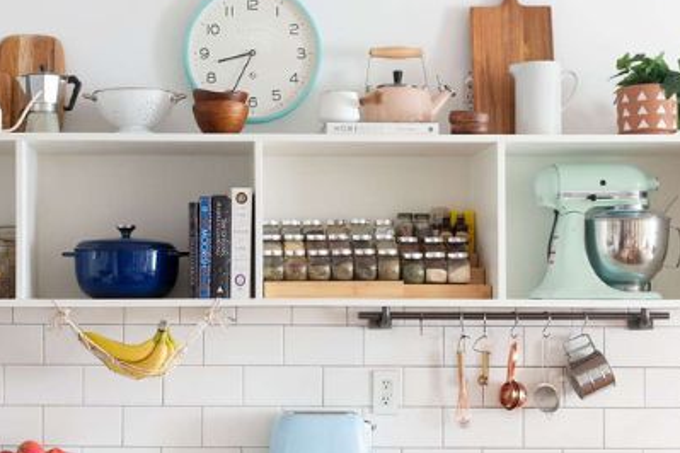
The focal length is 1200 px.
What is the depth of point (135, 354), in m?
2.994
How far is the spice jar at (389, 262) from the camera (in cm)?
305.5
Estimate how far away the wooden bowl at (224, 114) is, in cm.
301.0
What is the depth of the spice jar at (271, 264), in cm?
304.5
